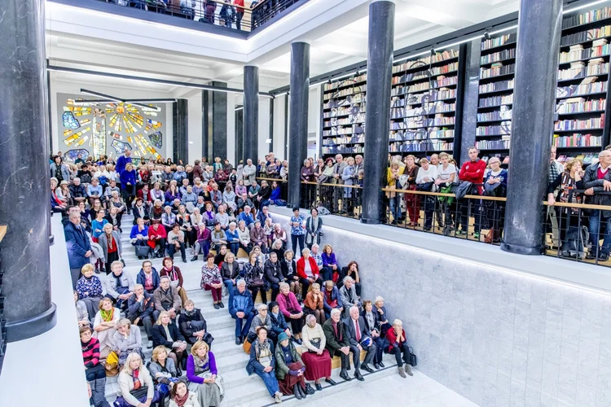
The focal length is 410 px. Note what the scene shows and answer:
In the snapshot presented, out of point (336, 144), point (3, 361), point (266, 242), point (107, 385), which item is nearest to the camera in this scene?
point (3, 361)

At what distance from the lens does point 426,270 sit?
635 cm

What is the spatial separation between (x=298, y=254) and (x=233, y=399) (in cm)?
418

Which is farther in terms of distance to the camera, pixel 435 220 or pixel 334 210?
pixel 334 210

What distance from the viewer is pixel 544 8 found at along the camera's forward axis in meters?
5.07

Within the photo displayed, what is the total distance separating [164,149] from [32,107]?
19.0 m

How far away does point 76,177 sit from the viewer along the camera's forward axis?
979 centimetres

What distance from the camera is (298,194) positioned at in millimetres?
10203

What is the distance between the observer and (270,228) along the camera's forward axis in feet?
29.8

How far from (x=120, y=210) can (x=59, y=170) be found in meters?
2.41

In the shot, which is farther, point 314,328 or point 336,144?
point 336,144

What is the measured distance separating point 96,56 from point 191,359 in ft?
36.2

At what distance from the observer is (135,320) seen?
584 centimetres

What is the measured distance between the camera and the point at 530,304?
4.94 metres

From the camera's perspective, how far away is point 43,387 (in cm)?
212

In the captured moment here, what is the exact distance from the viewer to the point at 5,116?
7.89 ft

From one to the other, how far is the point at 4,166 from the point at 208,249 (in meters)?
6.22

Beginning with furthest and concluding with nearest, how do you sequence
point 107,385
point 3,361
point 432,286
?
point 432,286 → point 107,385 → point 3,361

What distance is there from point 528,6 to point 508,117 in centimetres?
328

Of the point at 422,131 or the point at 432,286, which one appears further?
the point at 422,131

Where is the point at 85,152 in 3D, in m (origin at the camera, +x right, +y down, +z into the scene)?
(-10.05, -2.32, 18.50)

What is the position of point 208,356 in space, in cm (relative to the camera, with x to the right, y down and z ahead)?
(-131, 205, 544)

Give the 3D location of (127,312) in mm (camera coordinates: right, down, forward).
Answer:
(-2615, 1598, 5957)
